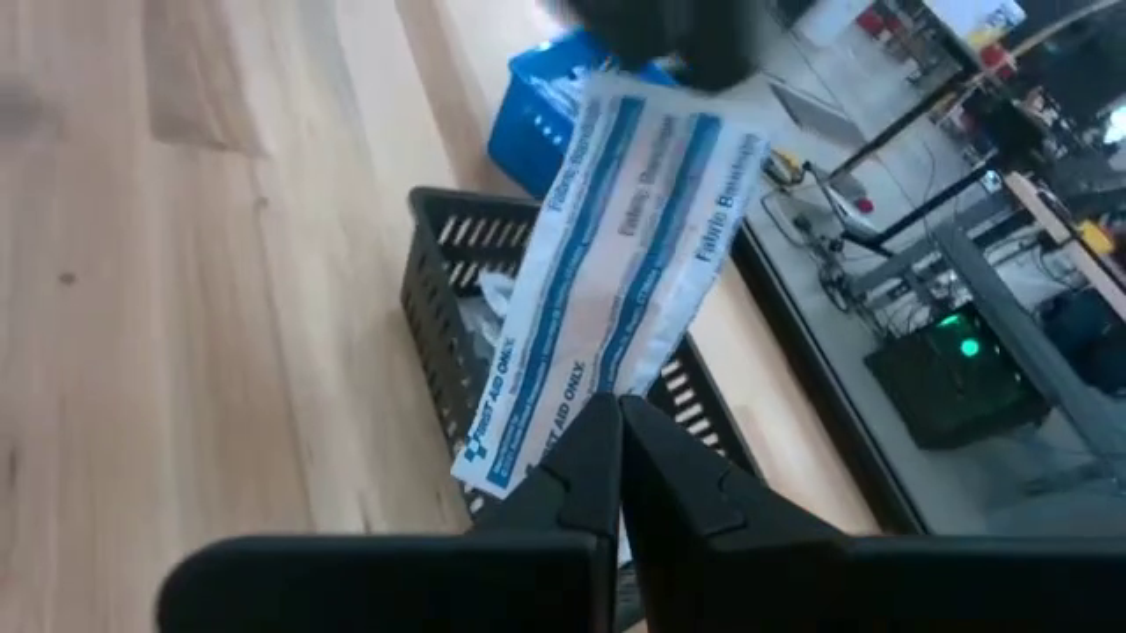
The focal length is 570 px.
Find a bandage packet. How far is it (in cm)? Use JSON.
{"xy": [655, 187], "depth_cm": 12.0}
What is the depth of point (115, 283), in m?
0.18
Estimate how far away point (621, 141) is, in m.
0.12
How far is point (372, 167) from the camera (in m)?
0.27
